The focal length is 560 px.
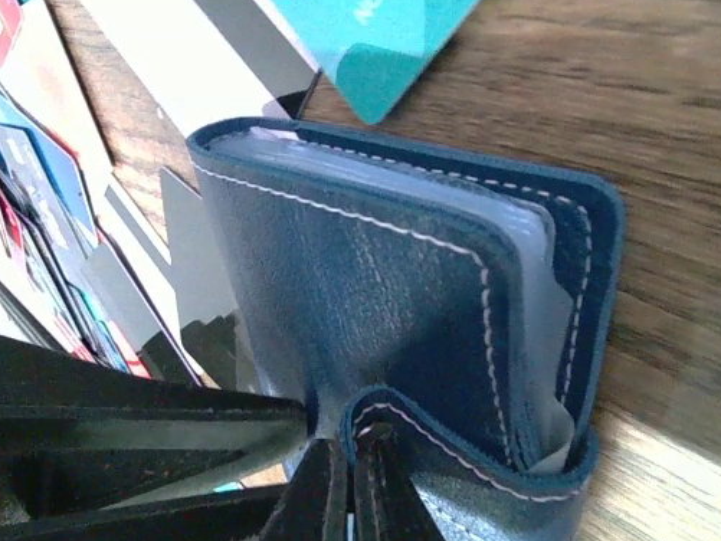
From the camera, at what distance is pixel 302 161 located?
0.287 ft

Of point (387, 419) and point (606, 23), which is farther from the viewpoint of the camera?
point (387, 419)

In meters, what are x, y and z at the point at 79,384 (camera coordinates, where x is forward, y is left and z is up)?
(0.093, 0.048, -0.019)

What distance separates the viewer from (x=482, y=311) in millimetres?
68

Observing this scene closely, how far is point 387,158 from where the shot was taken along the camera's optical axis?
0.282 feet

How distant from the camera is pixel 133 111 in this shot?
153 mm

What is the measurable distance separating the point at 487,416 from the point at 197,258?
114 mm

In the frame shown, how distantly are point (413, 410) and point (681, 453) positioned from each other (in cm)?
3.8

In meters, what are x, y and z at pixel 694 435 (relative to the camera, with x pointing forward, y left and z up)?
(0.078, -0.046, -0.023)

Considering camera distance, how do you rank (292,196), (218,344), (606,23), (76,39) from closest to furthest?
(606,23)
(292,196)
(76,39)
(218,344)

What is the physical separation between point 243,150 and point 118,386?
47 millimetres

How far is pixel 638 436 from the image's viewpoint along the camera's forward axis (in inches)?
3.32

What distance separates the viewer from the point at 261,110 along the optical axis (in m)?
0.111

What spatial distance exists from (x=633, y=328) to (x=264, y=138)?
67mm

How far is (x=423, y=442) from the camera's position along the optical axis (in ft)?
0.287

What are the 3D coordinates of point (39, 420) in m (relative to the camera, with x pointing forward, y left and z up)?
(0.088, 0.052, -0.024)

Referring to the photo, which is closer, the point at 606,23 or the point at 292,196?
the point at 606,23

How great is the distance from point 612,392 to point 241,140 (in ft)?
0.243

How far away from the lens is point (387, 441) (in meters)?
0.090

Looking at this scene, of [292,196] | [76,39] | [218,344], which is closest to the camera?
[292,196]

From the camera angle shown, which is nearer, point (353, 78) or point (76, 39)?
point (353, 78)

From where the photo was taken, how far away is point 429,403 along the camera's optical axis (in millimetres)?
85

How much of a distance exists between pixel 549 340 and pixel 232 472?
78 millimetres
